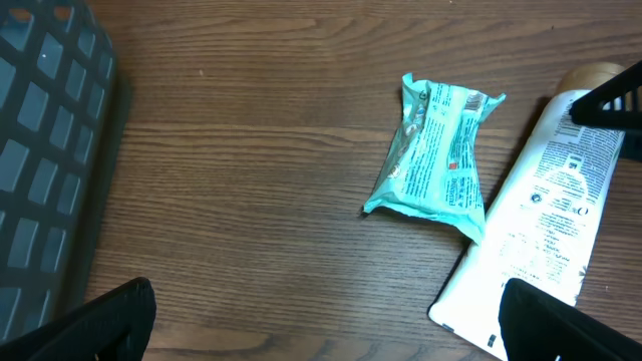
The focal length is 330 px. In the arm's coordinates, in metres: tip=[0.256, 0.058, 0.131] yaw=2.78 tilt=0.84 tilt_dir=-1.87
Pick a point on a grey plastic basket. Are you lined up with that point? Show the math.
Grey plastic basket: at (58, 84)
Where the gripper would land if lowered vertically: (333, 305)
Offset right in the image ≈ -0.167 m
Offset up in the image ≈ 0.124 m
Image right, in the arm's axes = (cos(yaw), sin(yaw)) = (cos(2.78), sin(2.78)) = (-0.935, 0.354)
Image up, in the arm's axes = (-sin(yaw), cos(yaw)) = (-0.354, -0.935)
Move = offset right × image right + offset up × image up = -0.167 × (-0.935, 0.354) + 0.124 × (-0.354, -0.935) = (0.112, -0.175) m
New position = tip + move = (0.256, 0.058) + (0.112, -0.175) = (0.368, -0.117) m
Distance to move = √(0.112² + (-0.175)²) = 0.208 m
Lined up (within 0.02 m)? 0.208 ≥ 0.02, so no
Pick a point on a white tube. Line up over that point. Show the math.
White tube: at (545, 212)
Where the gripper would land if lowered vertically: (333, 305)
Offset right in the image ≈ 0.136 m
Offset up in the image ≈ 0.056 m
Image right, in the arm's axes = (cos(yaw), sin(yaw)) = (cos(2.78), sin(2.78)) = (-0.935, 0.354)
Image up, in the arm's axes = (-sin(yaw), cos(yaw)) = (-0.354, -0.935)
Move = offset right × image right + offset up × image up = 0.136 × (-0.935, 0.354) + 0.056 × (-0.354, -0.935) = (-0.147, -0.004) m
New position = tip + move = (0.256, 0.058) + (-0.147, -0.004) = (0.109, 0.054) m
Distance to move = √((-0.147)² + (-0.004)²) = 0.147 m
Lined up to begin with (within 0.02 m)? 0.147 ≥ 0.02, so no
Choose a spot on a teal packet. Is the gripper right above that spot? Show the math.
Teal packet: at (426, 187)
Where the gripper would land if lowered vertically: (333, 305)
Offset right in the image ≈ 0.064 m
Offset up in the image ≈ 0.074 m
Image right, in the arm's axes = (cos(yaw), sin(yaw)) = (cos(2.78), sin(2.78)) = (-0.935, 0.354)
Image up, in the arm's axes = (-sin(yaw), cos(yaw)) = (-0.354, -0.935)
Move = offset right × image right + offset up × image up = 0.064 × (-0.935, 0.354) + 0.074 × (-0.354, -0.935) = (-0.086, -0.047) m
New position = tip + move = (0.256, 0.058) + (-0.086, -0.047) = (0.170, 0.011) m
Distance to move = √((-0.086)² + (-0.047)²) = 0.098 m
Lined up (within 0.02 m)? 0.098 ≥ 0.02, so no
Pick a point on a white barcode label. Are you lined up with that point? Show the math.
White barcode label: at (475, 99)
Where the gripper would land if lowered vertically: (333, 305)
Offset right in the image ≈ 0.108 m
Offset up in the image ≈ 0.144 m
Image right, in the arm's axes = (cos(yaw), sin(yaw)) = (cos(2.78), sin(2.78)) = (-0.935, 0.354)
Image up, in the arm's axes = (-sin(yaw), cos(yaw)) = (-0.354, -0.935)
Move = offset right × image right + offset up × image up = 0.108 × (-0.935, 0.354) + 0.144 × (-0.354, -0.935) = (-0.152, -0.096) m
New position = tip + move = (0.256, 0.058) + (-0.152, -0.096) = (0.104, -0.038) m
Distance to move = √((-0.152)² + (-0.096)²) = 0.180 m
Lined up (within 0.02 m)? 0.180 ≥ 0.02, so no
